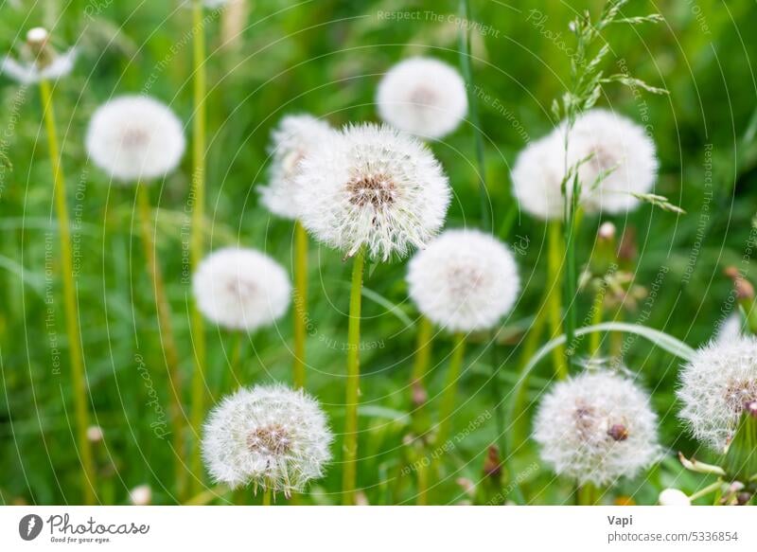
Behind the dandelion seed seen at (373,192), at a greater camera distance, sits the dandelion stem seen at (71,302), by 8.6 centimeters.
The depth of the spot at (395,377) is 55.5 centimeters.
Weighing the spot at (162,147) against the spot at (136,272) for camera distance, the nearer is the spot at (162,147).
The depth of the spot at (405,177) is 37.9 centimeters.
